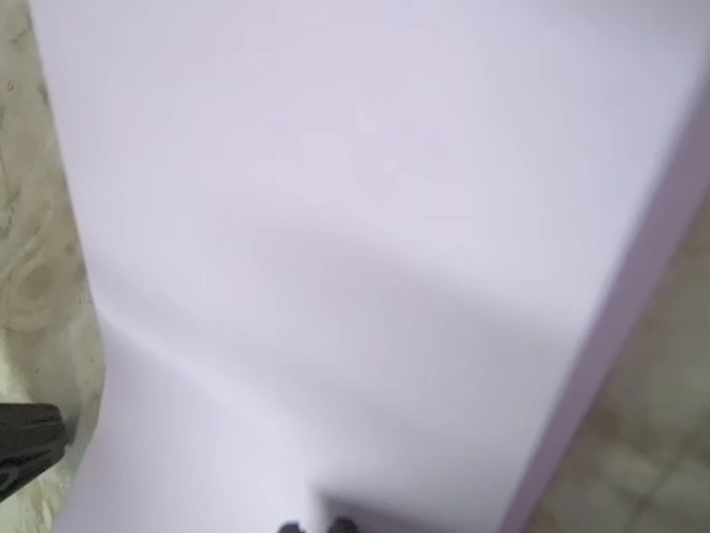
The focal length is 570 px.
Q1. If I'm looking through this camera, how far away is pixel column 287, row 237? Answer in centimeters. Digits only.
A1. 9.1

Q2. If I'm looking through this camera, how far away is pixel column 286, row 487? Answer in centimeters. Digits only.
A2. 10.5

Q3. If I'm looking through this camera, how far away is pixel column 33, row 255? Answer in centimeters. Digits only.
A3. 17.3

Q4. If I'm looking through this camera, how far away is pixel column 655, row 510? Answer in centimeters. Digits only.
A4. 6.9

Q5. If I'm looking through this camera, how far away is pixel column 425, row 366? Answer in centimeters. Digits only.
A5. 8.4

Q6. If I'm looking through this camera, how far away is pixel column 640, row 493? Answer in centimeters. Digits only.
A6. 7.0

